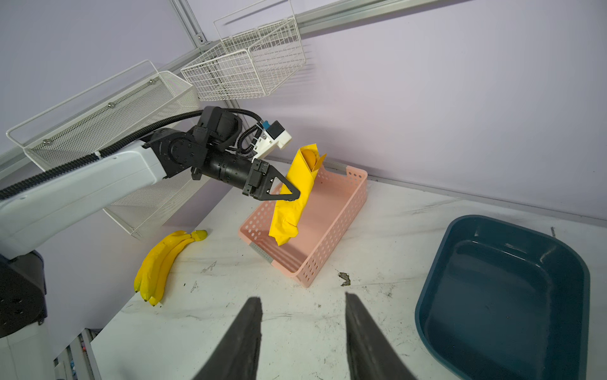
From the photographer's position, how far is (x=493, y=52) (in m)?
0.33

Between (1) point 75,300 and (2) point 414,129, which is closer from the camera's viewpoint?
(2) point 414,129

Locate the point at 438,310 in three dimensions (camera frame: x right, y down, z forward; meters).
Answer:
(0.237, 0.203, 0.363)

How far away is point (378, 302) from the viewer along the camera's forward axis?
403mm

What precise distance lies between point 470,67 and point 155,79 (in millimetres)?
722

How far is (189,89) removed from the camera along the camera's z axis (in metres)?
0.53

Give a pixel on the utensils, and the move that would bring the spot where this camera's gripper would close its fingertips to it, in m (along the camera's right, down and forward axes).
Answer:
(310, 157), offset (0.024, -0.104, 0.362)

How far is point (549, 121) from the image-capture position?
13.52 inches

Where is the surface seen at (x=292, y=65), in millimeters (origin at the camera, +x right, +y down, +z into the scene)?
(-16, -275, 528)

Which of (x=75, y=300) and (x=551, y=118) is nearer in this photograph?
(x=551, y=118)

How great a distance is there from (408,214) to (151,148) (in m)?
0.53

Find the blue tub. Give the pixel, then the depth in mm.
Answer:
[499, 296], 350 mm

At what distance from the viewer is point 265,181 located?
399 millimetres

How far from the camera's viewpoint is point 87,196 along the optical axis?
276 mm

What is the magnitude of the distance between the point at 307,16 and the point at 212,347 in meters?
0.67

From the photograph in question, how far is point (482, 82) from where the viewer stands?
35.9 centimetres

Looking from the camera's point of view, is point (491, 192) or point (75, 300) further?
point (75, 300)

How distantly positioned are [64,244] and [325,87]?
0.74 m

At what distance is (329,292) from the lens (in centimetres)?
44.5

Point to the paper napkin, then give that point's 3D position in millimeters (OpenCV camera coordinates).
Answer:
[291, 200], at (-16, 30, 420)
